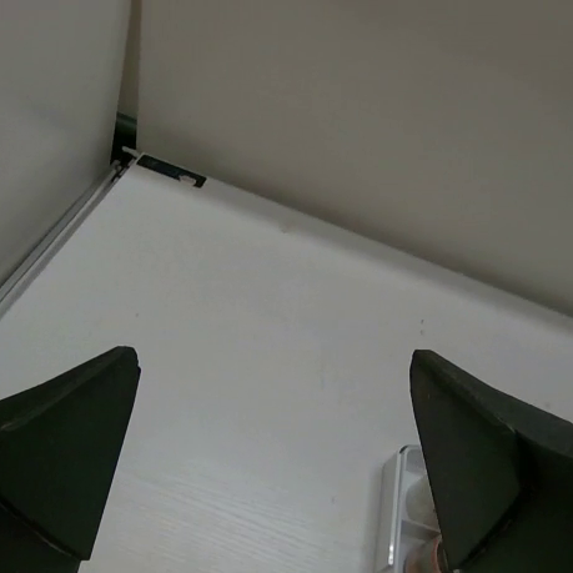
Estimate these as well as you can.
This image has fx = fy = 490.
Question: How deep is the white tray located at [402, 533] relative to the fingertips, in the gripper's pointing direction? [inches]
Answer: 2.2 inches from the fingertips.

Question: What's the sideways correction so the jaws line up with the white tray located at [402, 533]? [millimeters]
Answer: Looks like 123 millimeters right.

